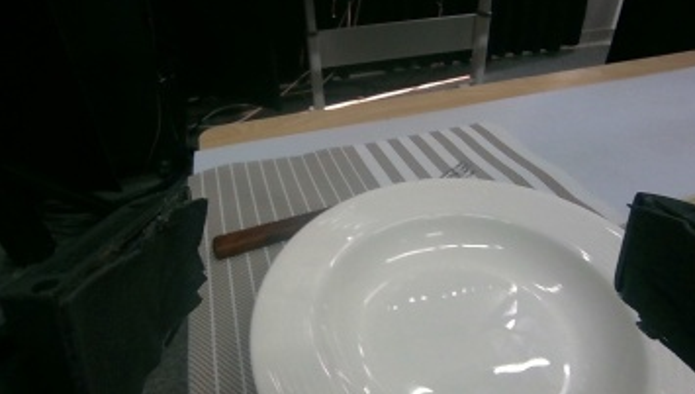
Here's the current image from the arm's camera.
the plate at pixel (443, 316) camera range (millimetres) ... 230
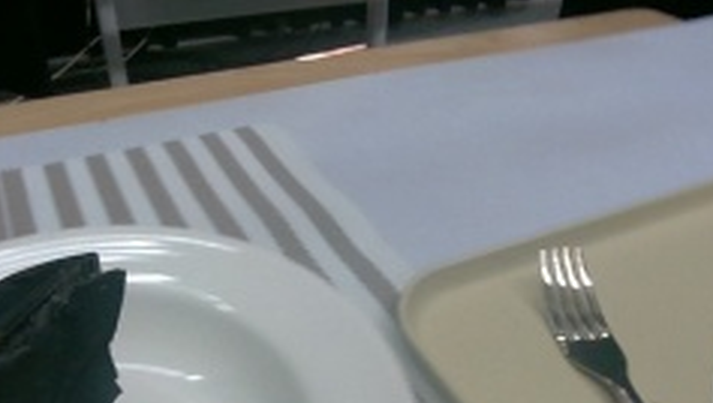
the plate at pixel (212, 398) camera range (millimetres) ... 222
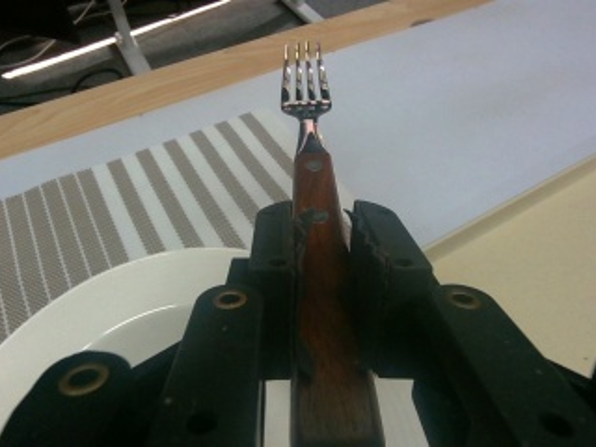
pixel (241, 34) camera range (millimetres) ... 1603
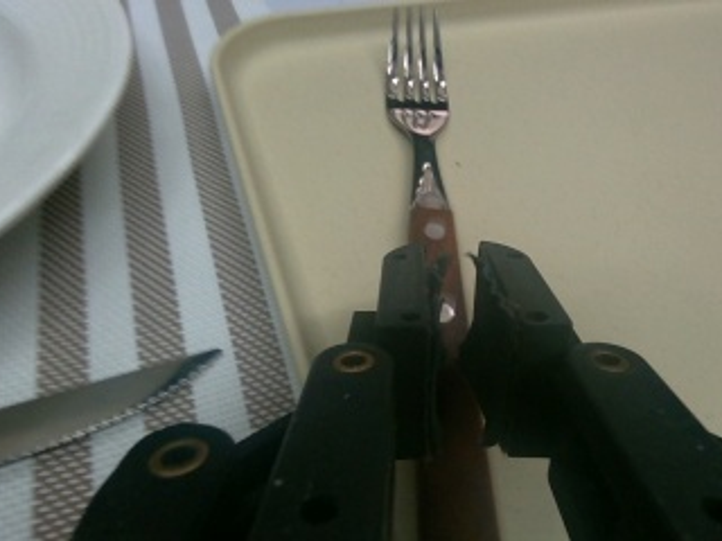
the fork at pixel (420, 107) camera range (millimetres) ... 188
